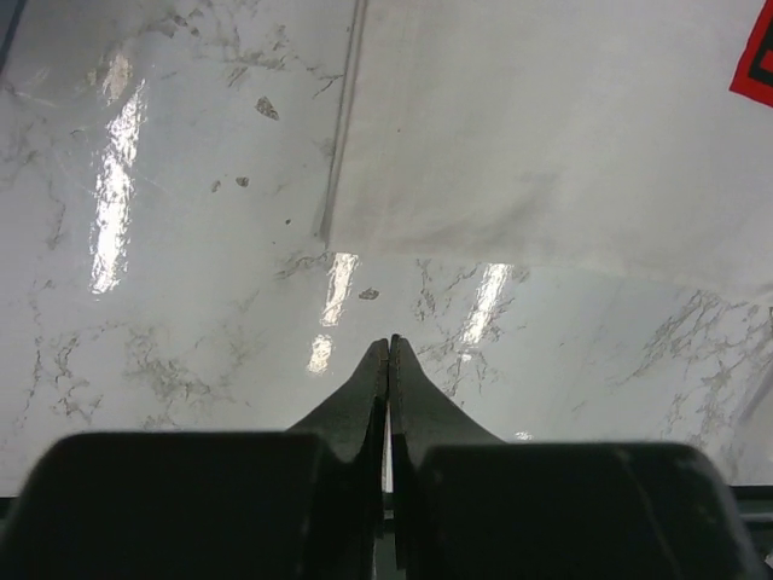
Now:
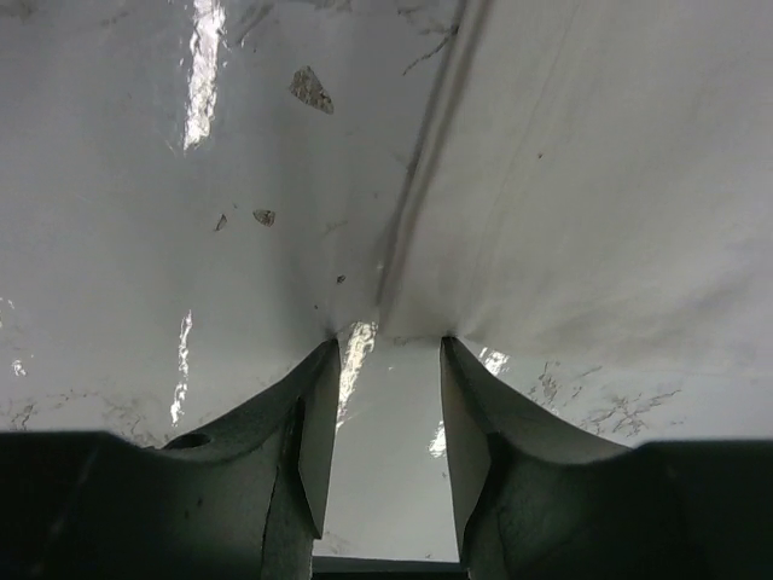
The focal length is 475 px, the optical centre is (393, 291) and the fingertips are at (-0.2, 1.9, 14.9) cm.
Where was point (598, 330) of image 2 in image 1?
[457, 237]
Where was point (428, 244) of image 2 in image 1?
[344, 187]
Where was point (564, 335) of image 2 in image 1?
[437, 240]
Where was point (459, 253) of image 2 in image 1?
[365, 190]
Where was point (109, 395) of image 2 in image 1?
[133, 325]
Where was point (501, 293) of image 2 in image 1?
[392, 213]
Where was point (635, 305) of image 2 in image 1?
[475, 219]
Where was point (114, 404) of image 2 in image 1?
[135, 333]
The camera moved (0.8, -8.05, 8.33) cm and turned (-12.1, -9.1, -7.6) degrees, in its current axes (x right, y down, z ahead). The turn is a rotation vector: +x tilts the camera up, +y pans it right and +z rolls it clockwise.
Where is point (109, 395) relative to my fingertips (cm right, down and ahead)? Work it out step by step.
In image 1: (133, 325)
Lens distortion: small
Without the rotation = (133, 325) rotated by (12.1, 9.1, 7.6) degrees = (225, 197)
Shift in y = 197 - 395 = -198 px
Pixels from centre = 197 - 291 = -94 px
Depth = (focal length · move down - pixels from centre · move ahead) / shift = (475 · (-8.05) - (-94) · 8.33) / (-198) = (-3823.75 - (-783.02)) / (-198) = -3040.73 / (-198) = 15.4 cm
Right of the camera = (x - centre x) · depth / focal length = (109 - 393) · 15.4 / 475 = -9.2 cm
Down from the camera = (y - centre y) · depth / focal length = (395 - 291) · 15.4 / 475 = 3.4 cm
From the fingertips = (right, down, depth) - fingertips = (-9.2, 3.4, 15.4) - (-0.2, 1.9, 14.9) = (-9.0, 1.5, 0.5) cm
Is that point where the fingertips would close? no
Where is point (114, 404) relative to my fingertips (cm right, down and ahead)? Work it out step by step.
In image 1: (135, 333)
Lens distortion: small
Without the rotation = (135, 333) rotated by (12.1, 9.1, 7.6) degrees = (227, 205)
Shift in y = 205 - 404 = -199 px
Pixels from centre = 205 - 291 = -86 px
Depth = (focal length · move down - pixels from centre · move ahead) / shift = (475 · (-8.05) - (-86) · 8.33) / (-199) = (-3823.75 - (-716.38)) / (-199) = -3107.37 / (-199) = 15.6 cm
Right of the camera = (x - centre x) · depth / focal length = (114 - 393) · 15.6 / 475 = -9.2 cm
Down from the camera = (y - centre y) · depth / focal length = (404 - 291) · 15.6 / 475 = 3.7 cm
From the fingertips = (right, down, depth) - fingertips = (-9.2, 3.7, 15.6) - (-0.2, 1.9, 14.9) = (-9.0, 1.8, 0.7) cm
Is that point where the fingertips would close? no
